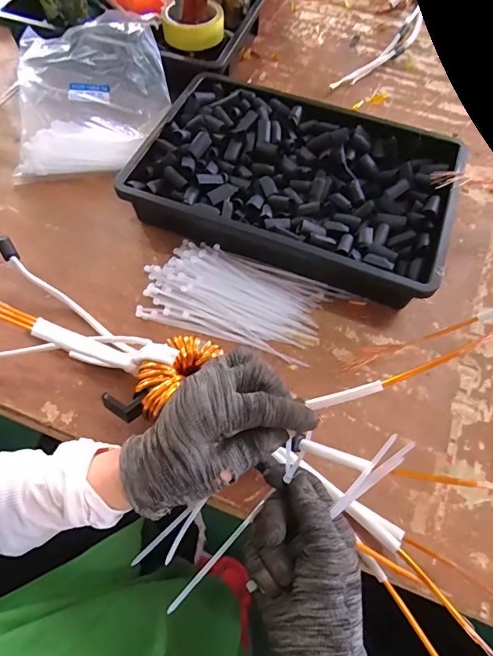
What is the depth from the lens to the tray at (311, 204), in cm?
50.6
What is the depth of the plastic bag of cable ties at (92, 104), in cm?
56.4
